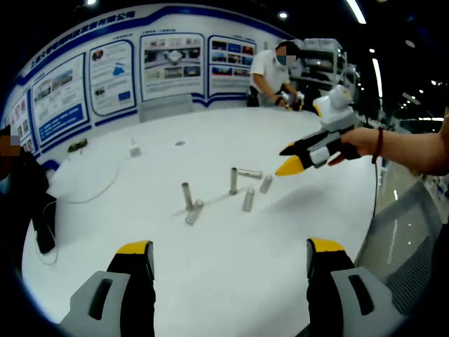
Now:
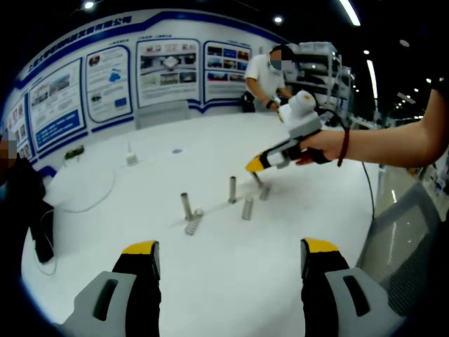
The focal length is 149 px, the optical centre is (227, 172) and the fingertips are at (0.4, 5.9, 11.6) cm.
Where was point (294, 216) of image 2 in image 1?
[295, 211]
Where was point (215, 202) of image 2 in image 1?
[215, 193]
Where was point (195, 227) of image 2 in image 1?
[195, 217]
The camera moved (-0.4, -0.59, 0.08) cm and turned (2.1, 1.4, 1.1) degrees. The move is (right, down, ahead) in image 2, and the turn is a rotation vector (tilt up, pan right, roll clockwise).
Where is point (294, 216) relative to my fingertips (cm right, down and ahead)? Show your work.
Match in image 1: (295, 211)
Lens distortion: small
Without the rotation = (295, 211) rotated by (-2.1, -1.4, -1.1) degrees = (292, 215)
Shift in x = 292 - 294 = -2 px, too small to triangulate
Depth by eye ≈ 26.2 cm
Right of the camera ≈ 13.1 cm
Down from the camera ≈ 8.7 cm
From the fingertips = (right, down, depth) - fingertips = (13.1, 8.7, 26.2) - (0.4, 5.9, 11.6) = (12.7, 2.8, 14.6) cm
Between the fingers? no
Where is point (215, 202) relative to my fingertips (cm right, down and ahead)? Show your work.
Match in image 1: (215, 193)
Lens distortion: small
Without the rotation = (215, 193) rotated by (-2.1, -1.4, -1.1) degrees = (212, 199)
Shift in x = 212 - 215 = -3 px, too small to triangulate
Depth by eye ≈ 30.2 cm
Right of the camera ≈ -2.6 cm
Down from the camera ≈ 6.3 cm
From the fingertips = (right, down, depth) - fingertips = (-2.6, 6.3, 30.2) - (0.4, 5.9, 11.6) = (-3.0, 0.4, 18.6) cm
Between the fingers? no
